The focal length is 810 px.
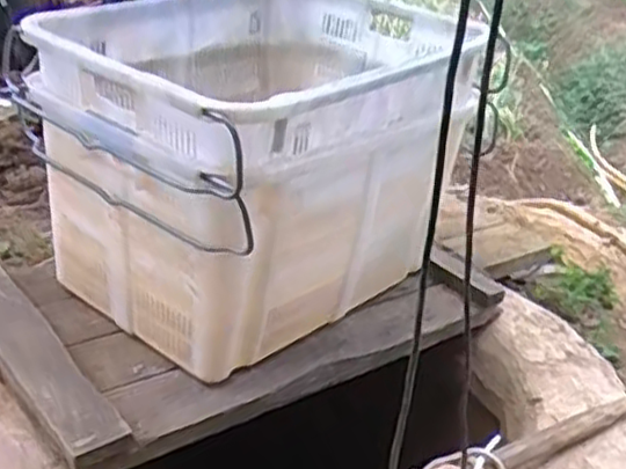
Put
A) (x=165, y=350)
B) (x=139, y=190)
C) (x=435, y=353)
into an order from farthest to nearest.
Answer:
(x=435, y=353) > (x=165, y=350) > (x=139, y=190)

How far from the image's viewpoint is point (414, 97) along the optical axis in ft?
4.11

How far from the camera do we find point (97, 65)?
1.08 metres

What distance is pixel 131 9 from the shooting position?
1361 millimetres

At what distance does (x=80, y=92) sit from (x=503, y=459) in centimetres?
83.9

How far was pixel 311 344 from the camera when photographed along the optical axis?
135.4 cm

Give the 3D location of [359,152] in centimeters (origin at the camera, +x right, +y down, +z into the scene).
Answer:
(7.0, -12.3, 121.7)

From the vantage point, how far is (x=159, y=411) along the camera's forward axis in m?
1.17

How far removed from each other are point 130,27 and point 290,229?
1.503 ft

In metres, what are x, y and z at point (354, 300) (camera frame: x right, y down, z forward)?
(0.072, 0.116, 1.423)

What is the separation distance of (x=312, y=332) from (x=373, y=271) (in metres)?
0.16

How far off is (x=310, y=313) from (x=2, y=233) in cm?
74.2

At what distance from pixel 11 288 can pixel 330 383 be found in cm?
54.5

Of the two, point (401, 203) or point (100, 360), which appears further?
point (401, 203)

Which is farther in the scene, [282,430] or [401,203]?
[401,203]

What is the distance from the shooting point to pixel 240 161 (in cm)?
98.0

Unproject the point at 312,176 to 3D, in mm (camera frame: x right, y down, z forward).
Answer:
(-1, -81, 1138)

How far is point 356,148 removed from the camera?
120.3cm

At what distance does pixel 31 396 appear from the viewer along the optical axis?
45.61 inches

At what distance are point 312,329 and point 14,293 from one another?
0.49 m

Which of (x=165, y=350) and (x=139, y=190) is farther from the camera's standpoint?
(x=165, y=350)

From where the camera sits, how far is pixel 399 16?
1540 millimetres

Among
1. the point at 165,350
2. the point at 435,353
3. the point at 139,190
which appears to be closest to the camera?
the point at 139,190
